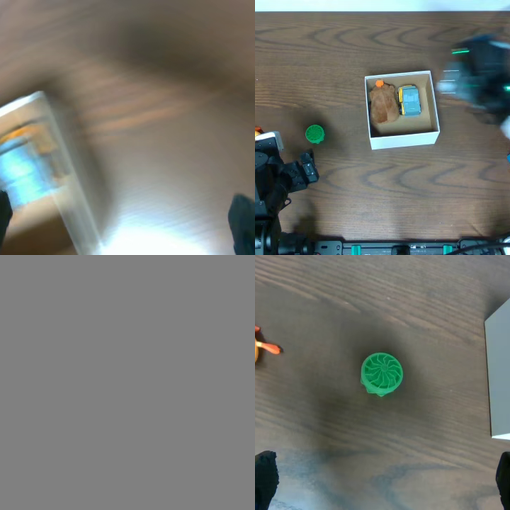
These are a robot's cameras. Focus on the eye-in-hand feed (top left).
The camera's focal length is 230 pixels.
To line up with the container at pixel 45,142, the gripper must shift left.
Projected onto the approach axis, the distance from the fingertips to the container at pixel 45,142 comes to 19.5 centimeters.
